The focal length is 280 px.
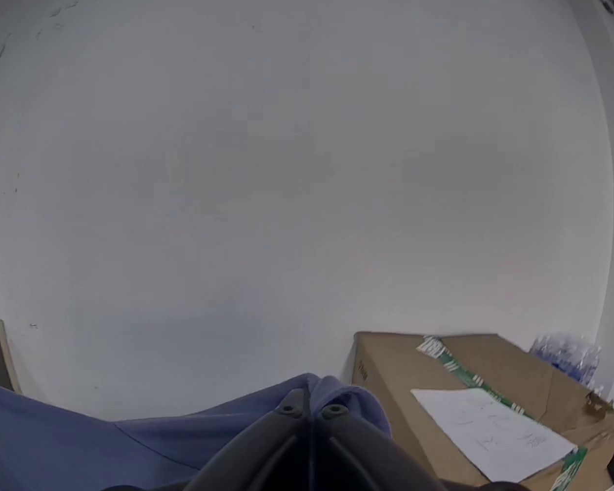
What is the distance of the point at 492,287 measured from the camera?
81.1 cm

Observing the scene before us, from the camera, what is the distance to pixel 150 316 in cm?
75.4

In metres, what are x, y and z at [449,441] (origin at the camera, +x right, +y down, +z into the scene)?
(0.220, 0.294, 0.314)

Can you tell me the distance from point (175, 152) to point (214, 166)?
0.133m

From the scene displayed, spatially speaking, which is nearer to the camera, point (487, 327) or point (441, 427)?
point (441, 427)

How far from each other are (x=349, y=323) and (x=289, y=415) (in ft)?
2.432

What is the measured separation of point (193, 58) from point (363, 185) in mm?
677

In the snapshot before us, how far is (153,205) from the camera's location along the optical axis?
0.739m

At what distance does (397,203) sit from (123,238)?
82.9cm

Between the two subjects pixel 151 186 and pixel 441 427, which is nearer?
pixel 441 427

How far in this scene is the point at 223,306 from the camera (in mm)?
767

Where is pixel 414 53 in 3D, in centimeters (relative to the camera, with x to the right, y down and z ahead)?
(35.0, -65.2, 74.8)

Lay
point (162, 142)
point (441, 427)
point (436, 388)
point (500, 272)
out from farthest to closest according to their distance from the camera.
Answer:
point (500, 272) → point (162, 142) → point (436, 388) → point (441, 427)

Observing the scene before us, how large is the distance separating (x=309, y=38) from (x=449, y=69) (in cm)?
47.2

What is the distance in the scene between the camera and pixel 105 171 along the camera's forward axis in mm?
723

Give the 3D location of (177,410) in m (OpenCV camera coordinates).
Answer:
(-0.451, 0.555, 0.770)

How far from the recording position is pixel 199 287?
76.0 cm

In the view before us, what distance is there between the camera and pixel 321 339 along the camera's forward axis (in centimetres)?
78.8

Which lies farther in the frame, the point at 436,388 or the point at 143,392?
the point at 143,392

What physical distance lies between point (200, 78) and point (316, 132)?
1.324ft

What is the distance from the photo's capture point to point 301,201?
0.763 m

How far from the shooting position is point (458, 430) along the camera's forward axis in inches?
13.33

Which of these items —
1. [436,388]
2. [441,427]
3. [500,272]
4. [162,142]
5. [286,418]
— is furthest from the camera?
[500,272]
